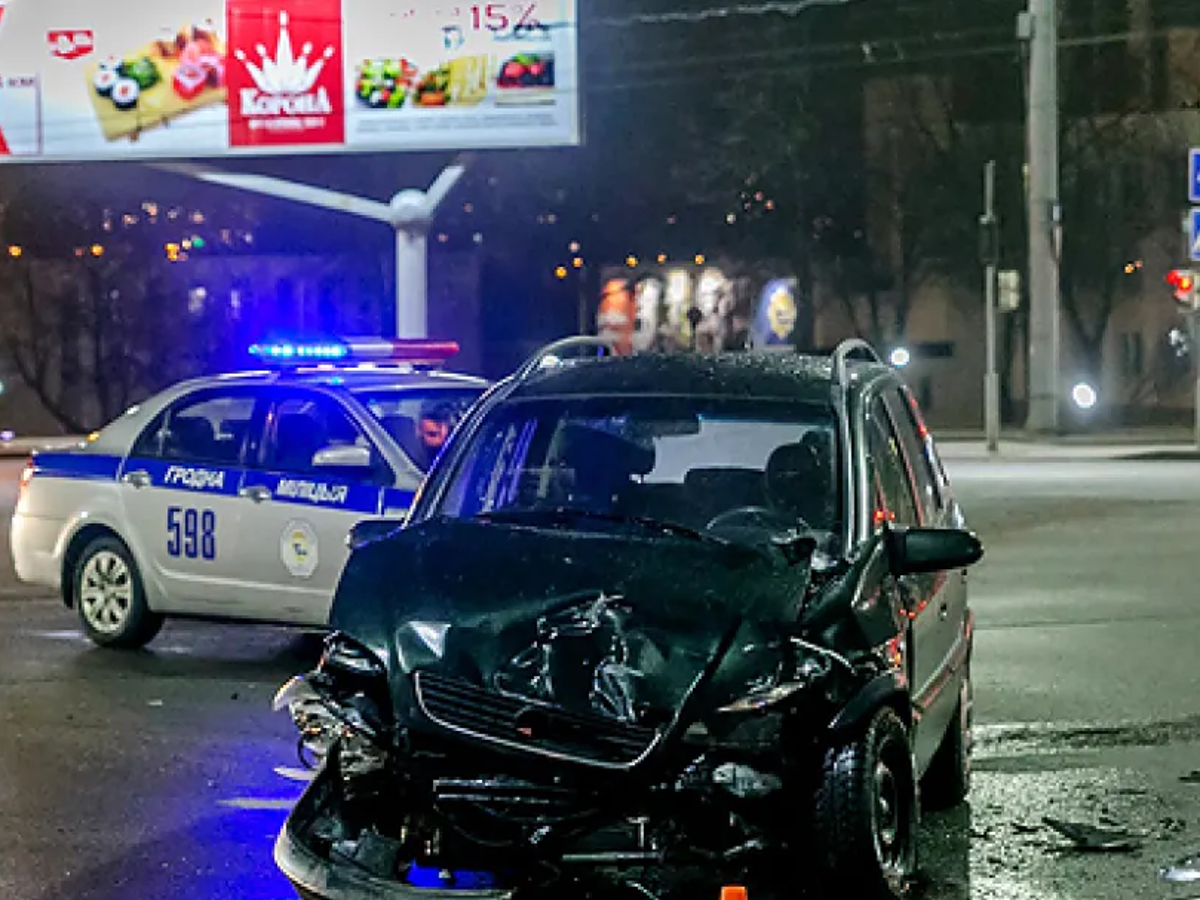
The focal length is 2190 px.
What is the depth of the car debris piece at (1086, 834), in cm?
748.4
